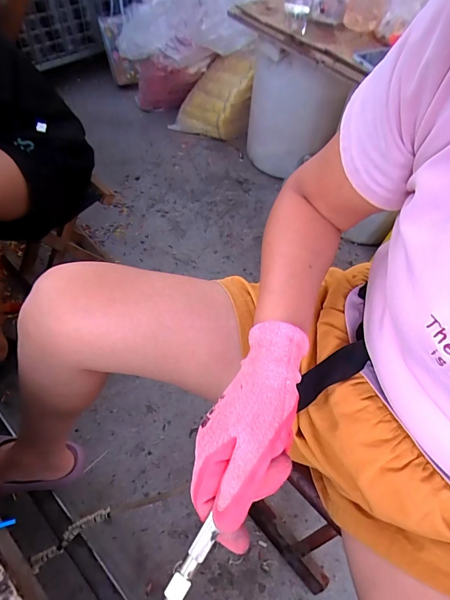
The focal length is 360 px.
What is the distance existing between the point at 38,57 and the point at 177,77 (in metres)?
0.615

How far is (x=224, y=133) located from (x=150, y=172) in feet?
1.074

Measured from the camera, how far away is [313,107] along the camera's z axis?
3.881 ft

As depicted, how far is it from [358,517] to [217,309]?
10.36 inches

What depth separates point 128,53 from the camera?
1365mm

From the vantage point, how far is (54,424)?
1.557 ft

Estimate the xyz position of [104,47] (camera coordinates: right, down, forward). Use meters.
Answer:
(-0.469, -0.980, 1.440)

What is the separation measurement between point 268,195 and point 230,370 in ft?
3.329

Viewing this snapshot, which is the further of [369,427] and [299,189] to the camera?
[299,189]

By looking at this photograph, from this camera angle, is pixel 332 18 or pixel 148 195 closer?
pixel 332 18

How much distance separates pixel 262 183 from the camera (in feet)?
4.351

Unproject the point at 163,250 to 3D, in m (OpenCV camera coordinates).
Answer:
(-0.195, -0.157, 1.150)

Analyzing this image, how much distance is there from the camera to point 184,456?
2.696 feet

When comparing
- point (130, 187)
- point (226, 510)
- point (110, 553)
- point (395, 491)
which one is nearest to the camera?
point (226, 510)

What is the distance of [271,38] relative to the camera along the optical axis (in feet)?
3.197

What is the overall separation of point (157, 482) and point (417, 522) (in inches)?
24.19

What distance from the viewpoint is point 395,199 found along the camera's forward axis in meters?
0.275

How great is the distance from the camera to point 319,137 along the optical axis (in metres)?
1.277

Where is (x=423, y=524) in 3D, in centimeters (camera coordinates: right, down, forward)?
(16.8, 19.0, 30.2)

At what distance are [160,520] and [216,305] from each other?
58.7 cm

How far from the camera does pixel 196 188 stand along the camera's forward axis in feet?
4.241

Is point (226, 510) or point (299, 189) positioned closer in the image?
point (226, 510)

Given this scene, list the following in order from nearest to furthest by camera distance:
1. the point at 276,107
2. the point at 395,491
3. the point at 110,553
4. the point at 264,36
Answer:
the point at 395,491 < the point at 110,553 < the point at 264,36 < the point at 276,107
